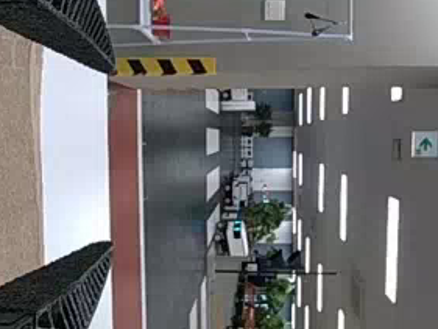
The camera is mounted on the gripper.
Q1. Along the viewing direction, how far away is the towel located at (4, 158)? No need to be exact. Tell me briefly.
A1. About 0.4 m from the camera.

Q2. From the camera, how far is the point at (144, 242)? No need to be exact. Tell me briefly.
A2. It's 3.3 m away.

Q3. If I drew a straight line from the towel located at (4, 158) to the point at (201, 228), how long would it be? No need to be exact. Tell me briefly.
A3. ~6.1 m

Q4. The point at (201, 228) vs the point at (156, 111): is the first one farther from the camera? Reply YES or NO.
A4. YES

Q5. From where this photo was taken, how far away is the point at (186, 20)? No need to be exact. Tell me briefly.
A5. The point at (186, 20) sits about 2.1 m away.

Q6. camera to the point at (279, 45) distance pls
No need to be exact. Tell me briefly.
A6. That's 2.0 m.

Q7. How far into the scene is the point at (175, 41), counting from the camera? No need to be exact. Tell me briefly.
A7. Maybe 2.0 m.

